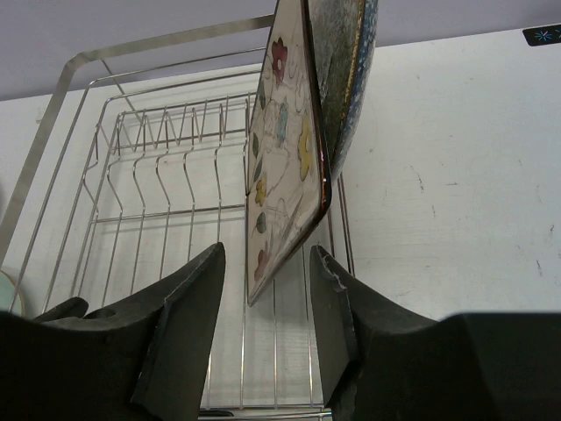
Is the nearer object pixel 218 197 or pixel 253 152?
pixel 253 152

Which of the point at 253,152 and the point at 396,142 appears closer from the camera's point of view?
the point at 253,152

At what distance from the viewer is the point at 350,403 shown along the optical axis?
0.074m

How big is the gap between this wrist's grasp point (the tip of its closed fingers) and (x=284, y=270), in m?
0.215

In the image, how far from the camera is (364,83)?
0.168 m

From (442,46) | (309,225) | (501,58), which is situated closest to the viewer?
(309,225)

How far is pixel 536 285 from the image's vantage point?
310 millimetres

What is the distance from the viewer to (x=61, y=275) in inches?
16.02

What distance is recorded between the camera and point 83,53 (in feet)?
1.340

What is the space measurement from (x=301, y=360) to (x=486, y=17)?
1.587ft

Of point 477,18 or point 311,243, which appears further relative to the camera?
point 477,18

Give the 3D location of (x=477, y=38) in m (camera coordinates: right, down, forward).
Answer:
(0.267, -0.241, 0.460)

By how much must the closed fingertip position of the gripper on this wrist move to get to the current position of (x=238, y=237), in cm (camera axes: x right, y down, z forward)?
(-4.1, 0.8, 23.7)

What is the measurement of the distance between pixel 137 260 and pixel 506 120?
45.7cm

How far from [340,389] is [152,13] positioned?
1.720 feet

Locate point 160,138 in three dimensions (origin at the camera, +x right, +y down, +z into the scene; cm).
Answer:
(-16.8, -10.8, 47.9)

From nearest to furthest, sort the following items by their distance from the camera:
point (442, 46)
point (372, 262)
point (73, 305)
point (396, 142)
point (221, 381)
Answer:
1. point (73, 305)
2. point (221, 381)
3. point (372, 262)
4. point (396, 142)
5. point (442, 46)

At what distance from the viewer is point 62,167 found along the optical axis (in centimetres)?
48.9

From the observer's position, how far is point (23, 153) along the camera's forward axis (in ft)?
1.705

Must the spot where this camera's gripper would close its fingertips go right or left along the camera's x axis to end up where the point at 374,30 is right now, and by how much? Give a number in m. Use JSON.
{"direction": "right", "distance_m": 0.052}

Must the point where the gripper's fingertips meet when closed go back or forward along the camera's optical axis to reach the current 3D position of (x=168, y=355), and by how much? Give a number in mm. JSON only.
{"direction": "back", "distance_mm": 73}

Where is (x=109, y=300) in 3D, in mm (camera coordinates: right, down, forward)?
(-191, 94, 380)

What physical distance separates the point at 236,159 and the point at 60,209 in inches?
9.73

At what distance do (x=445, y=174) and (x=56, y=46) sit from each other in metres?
0.569

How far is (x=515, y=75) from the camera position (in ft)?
1.379

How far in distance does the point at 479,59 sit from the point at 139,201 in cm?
47.7

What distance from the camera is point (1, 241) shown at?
0.999 feet
